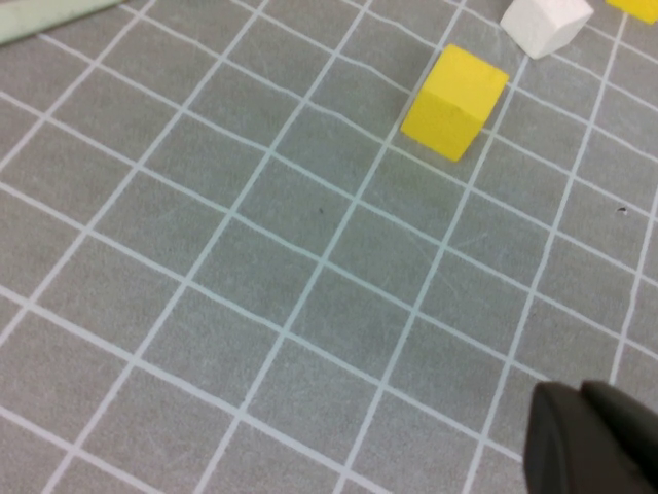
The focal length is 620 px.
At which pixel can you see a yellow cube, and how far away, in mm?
[454, 101], 304 mm

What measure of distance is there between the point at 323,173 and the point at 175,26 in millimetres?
113

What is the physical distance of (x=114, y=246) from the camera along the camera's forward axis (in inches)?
10.79

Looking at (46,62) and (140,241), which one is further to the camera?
(46,62)

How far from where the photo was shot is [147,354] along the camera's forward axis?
0.258 meters

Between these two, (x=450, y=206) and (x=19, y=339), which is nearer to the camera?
(x=19, y=339)

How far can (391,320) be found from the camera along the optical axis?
11.36 inches

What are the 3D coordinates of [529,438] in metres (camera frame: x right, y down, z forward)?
(0.038, 0.033, 0.117)

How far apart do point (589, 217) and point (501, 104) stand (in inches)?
3.18

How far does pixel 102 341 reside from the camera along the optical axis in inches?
10.11

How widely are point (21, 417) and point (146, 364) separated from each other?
0.049 meters

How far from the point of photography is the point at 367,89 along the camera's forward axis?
1.120 ft

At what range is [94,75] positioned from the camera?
307mm

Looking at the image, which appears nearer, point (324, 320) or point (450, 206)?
point (324, 320)

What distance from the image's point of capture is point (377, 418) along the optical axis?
10.57 inches

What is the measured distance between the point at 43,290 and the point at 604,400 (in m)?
0.225

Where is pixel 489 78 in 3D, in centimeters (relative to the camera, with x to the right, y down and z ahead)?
(8.2, -9.2, 31.5)

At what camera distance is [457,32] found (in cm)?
37.4
